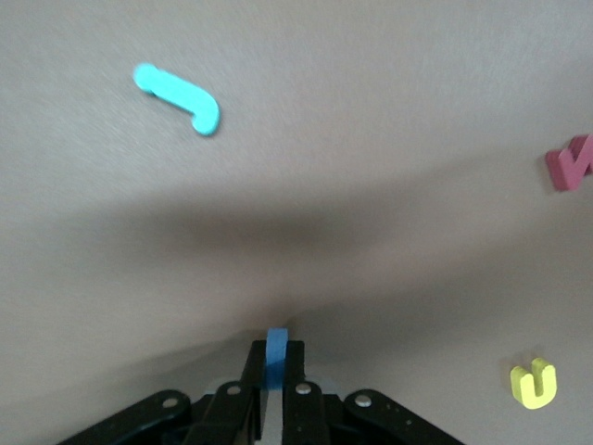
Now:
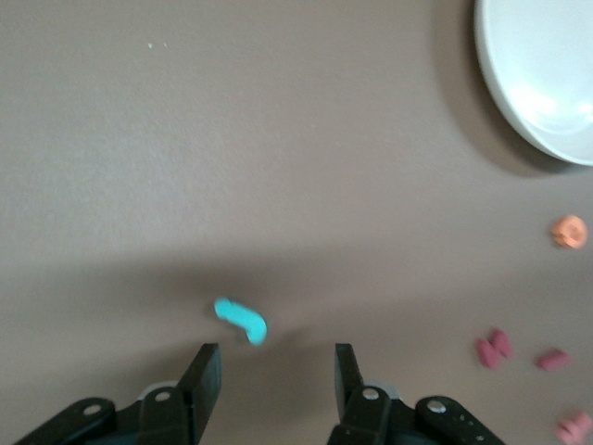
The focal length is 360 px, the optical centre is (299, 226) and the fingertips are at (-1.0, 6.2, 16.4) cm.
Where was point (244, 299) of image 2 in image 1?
[184, 72]
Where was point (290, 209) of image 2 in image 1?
out of view
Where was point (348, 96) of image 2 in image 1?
out of view
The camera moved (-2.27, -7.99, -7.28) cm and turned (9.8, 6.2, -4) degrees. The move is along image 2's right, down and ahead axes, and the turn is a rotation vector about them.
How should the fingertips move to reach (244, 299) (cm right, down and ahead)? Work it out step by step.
Same point in image 1: (184, 72)
Lens distortion: small
Without the rotation = (184, 72) rotated by (-9.8, -6.2, 4) degrees = (156, 127)
Shift in y = 127 - 299 = -172 px
Pixels from centre = 127 - 226 = -99 px
Depth = (focal length * move down - pixels from centre * move ahead) / shift = (360 * (-7.99) - (-99) * (-7.28)) / (-172) = (-2876.4 - 720.72) / (-172) = -3597.12 / (-172) = 20.9 cm
Right of the camera = (x - centre x) * depth / focal length = (244 - 299) * 20.9 / 360 = -3.2 cm
Down from the camera = (y - centre y) * depth / focal length = (299 - 226) * 20.9 / 360 = 4.2 cm
Offset = (right, down, depth) - fingertips = (-3.2, 4.2, 20.9) - (-1.0, 6.2, 16.4) = (-2.2, -2.0, 4.5) cm
Is that point where the fingertips would close? no
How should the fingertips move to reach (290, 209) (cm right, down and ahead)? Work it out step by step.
Same point in image 1: out of view, so can't triangulate
Estimated depth: about 22.2 cm
Right of the camera = (x - centre x) * depth / focal length = (290 - 299) * 22.2 / 360 = -0.6 cm
Down from the camera = (y - centre y) * depth / focal length = (209 - 226) * 22.2 / 360 = -1.0 cm
Offset = (right, down, depth) - fingertips = (-0.6, -1.0, 22.2) - (-1.0, 6.2, 16.4) = (0.4, -7.2, 5.8) cm
Is that point where the fingertips would close? no
